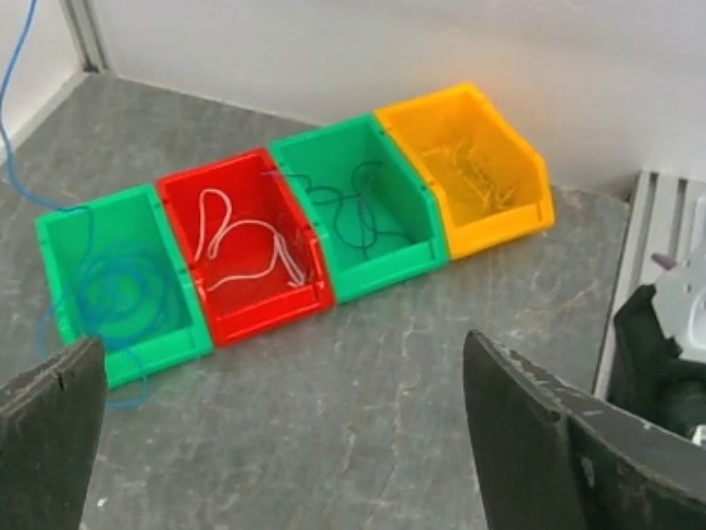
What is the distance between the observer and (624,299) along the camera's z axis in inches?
28.34

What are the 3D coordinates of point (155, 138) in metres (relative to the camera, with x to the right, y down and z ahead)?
(-0.243, -0.154, 0.866)

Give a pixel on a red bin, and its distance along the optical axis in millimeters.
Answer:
(278,321), 667 millimeters

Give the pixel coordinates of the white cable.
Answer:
[250, 223]

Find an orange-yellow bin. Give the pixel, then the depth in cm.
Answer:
(502, 234), 73.0 cm

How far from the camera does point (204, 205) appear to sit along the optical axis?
2.420 feet

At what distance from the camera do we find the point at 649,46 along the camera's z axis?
71.7 cm

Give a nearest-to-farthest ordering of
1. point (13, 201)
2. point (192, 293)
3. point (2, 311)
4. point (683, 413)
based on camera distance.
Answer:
point (683, 413) → point (192, 293) → point (2, 311) → point (13, 201)

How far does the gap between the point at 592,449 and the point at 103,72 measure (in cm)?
102.3

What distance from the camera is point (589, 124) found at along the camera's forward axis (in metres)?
0.809

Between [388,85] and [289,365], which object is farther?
[388,85]

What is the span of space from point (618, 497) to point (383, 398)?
0.575m

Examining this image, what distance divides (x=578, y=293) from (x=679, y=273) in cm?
21.3

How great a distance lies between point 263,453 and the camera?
0.615m

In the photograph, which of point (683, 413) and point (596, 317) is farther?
point (596, 317)

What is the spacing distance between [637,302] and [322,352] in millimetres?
276

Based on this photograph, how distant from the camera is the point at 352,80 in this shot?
0.875 meters

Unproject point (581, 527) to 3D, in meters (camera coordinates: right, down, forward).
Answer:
(0.028, 0.033, 0.092)

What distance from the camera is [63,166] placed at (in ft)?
2.748

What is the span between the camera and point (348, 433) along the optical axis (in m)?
0.628
